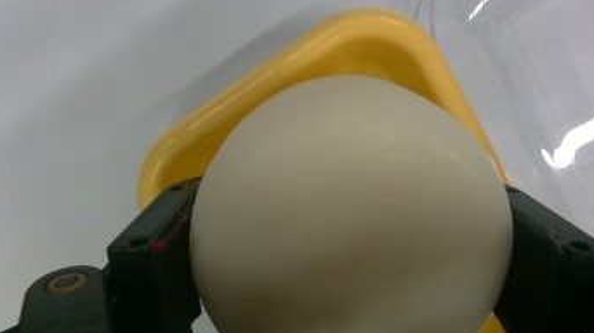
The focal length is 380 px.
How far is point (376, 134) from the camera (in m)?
0.07
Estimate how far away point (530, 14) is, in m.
0.12
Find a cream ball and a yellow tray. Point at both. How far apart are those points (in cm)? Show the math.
Cream ball: at (351, 221), depth ≈ 7.0 cm
Yellow tray: at (369, 42), depth ≈ 9.6 cm
Gap in the image plane ≈ 4.4 cm
Depth gap = 9.6 - 7.0 = 2.6 cm
Straight-line distance = sqrt(gap in the image plane^2 + depth gap^2) = sqrt(4.4^2 + 2.6^2) = 5.1 cm
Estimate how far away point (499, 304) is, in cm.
8.4
